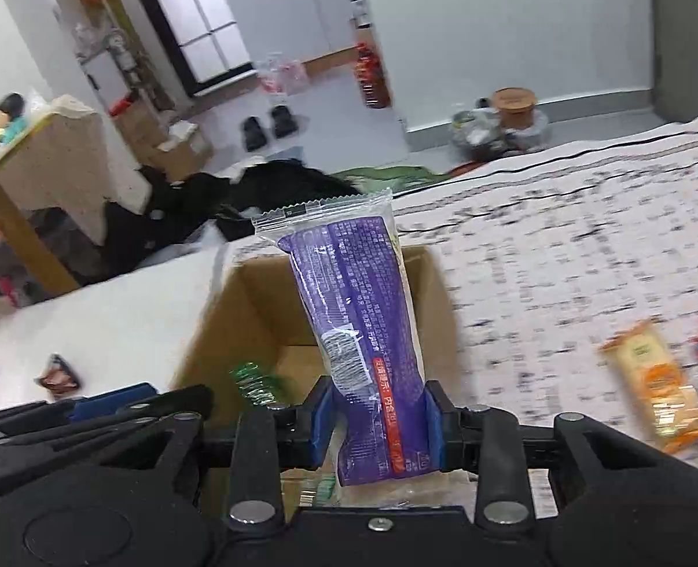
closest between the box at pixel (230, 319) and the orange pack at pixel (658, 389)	The orange pack
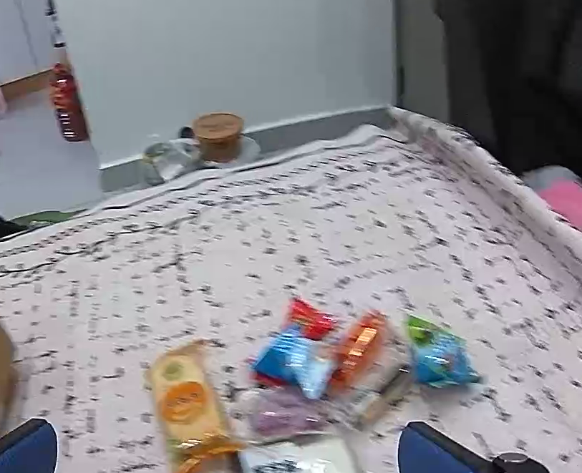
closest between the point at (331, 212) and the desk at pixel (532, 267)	The desk at pixel (532, 267)
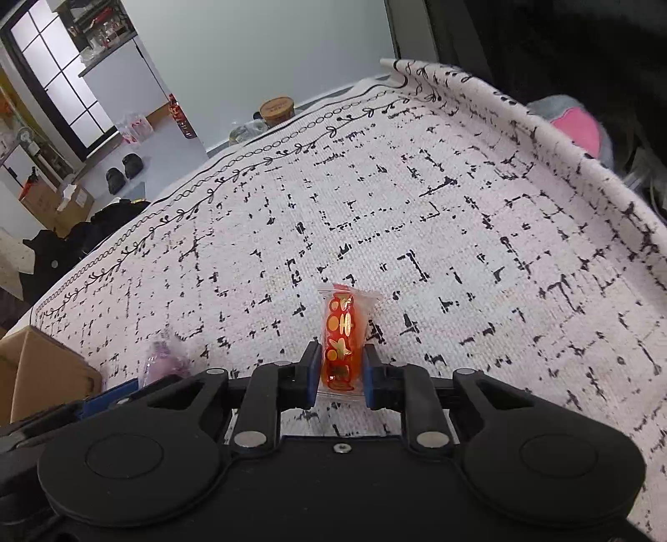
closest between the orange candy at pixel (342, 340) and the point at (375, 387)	The point at (375, 387)
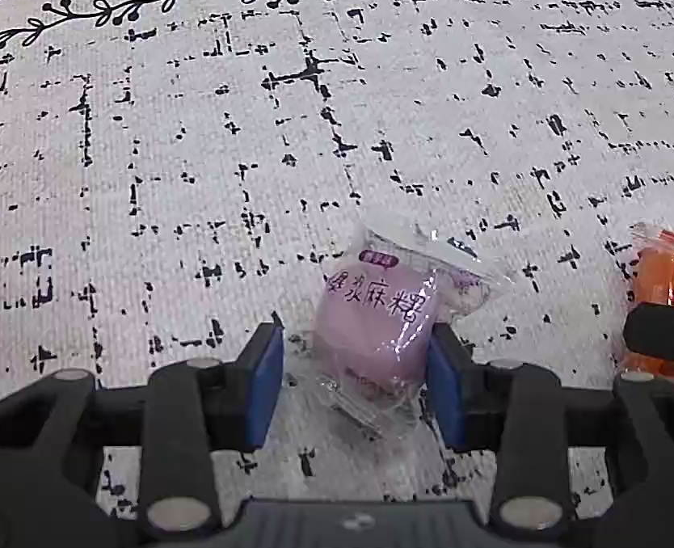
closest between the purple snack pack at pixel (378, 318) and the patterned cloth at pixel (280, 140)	The purple snack pack
